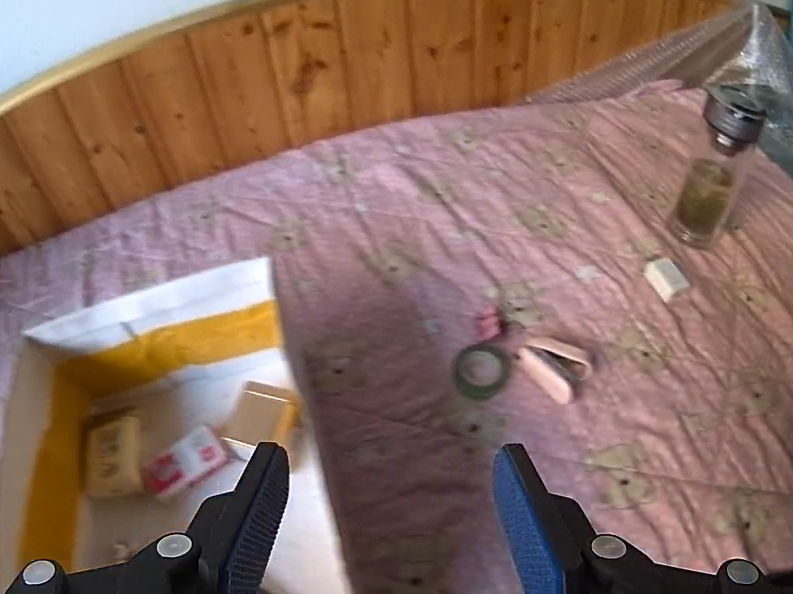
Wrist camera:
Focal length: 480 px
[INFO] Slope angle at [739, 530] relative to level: 0 degrees
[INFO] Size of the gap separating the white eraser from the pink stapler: 0.124 meters
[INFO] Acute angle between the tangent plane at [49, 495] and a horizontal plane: 90 degrees
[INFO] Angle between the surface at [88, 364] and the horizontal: 89 degrees
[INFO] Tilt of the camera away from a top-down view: 40 degrees
